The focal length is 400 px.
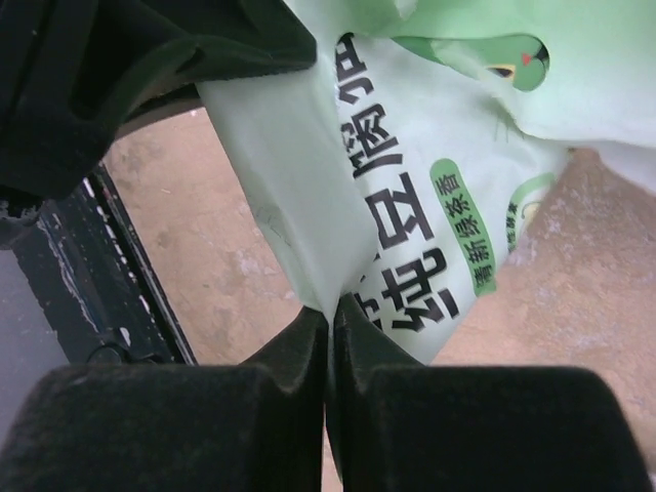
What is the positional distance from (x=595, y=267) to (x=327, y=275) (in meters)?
0.220

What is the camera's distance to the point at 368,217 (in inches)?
5.61

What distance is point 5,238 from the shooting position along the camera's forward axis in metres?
0.084

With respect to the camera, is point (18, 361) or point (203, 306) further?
point (18, 361)

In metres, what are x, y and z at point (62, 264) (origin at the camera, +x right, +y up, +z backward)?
(-0.250, -0.012, -0.365)

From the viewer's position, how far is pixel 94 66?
0.069m

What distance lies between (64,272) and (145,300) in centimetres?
8.4

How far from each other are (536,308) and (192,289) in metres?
0.270

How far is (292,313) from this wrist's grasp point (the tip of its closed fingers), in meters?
0.181

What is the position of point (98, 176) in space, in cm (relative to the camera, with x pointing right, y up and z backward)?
(-20.3, 6.4, -34.2)

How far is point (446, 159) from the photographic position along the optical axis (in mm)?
144

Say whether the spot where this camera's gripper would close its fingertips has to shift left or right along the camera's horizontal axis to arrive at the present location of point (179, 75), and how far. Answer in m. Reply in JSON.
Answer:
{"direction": "left", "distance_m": 0.037}

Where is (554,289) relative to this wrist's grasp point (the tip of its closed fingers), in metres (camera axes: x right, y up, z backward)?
(0.149, -0.010, -0.120)

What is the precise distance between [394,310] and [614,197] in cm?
19.5

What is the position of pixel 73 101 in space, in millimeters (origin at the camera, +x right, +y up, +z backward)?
(-40, 23, -60)

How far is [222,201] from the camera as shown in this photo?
31.8 centimetres

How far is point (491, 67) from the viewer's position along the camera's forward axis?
0.471 feet

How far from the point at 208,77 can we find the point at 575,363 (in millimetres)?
291

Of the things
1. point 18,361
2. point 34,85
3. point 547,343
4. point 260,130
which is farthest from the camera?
point 18,361

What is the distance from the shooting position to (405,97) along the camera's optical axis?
147mm

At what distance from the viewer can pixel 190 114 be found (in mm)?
308

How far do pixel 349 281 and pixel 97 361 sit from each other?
34.9 centimetres

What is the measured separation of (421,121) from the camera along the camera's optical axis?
5.72 inches

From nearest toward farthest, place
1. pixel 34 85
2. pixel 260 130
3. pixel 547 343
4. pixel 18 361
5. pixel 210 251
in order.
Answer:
pixel 34 85
pixel 260 130
pixel 547 343
pixel 210 251
pixel 18 361

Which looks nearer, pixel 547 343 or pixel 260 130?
pixel 260 130

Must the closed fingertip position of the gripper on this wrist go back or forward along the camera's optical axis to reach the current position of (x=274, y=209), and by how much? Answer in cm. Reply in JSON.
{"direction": "back", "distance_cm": 2.7}

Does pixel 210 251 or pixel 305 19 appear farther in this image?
pixel 210 251
